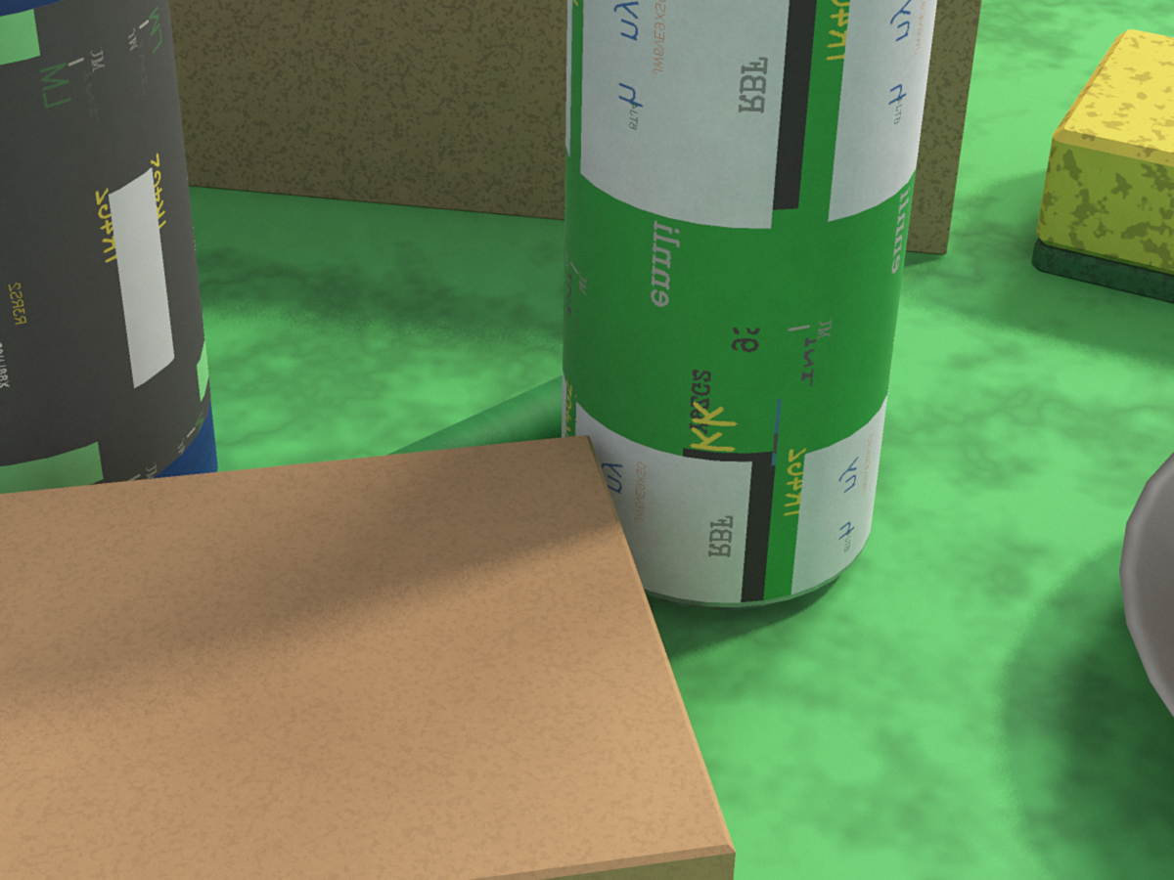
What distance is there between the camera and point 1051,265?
41.8 centimetres

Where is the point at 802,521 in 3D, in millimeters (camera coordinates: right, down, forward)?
(34, 13, 317)

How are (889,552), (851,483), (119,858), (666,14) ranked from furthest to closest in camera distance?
(889,552) > (851,483) > (666,14) > (119,858)

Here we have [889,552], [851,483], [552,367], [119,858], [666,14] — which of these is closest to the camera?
[119,858]

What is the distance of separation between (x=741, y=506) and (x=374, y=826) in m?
0.090

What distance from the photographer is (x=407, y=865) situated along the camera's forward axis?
0.243 metres

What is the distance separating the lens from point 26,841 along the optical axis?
245 millimetres

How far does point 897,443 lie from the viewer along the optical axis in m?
0.370

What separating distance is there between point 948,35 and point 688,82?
140mm

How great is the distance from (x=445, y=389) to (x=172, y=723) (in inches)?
5.15

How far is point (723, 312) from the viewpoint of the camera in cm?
29.2

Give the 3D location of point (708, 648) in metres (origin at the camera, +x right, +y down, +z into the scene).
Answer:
(0.019, 0.033, 0.322)

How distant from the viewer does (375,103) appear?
0.425 metres

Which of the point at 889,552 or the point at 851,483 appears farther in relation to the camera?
the point at 889,552

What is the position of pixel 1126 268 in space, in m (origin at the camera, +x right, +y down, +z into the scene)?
(0.110, -0.035, 0.412)

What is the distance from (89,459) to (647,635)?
0.099m

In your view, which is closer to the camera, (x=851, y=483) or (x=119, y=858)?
(x=119, y=858)

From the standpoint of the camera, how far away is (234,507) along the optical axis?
0.300m

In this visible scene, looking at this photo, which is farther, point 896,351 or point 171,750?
point 896,351

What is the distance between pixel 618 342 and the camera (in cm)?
30.4

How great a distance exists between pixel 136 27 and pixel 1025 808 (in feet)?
0.567

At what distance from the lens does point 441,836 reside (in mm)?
247
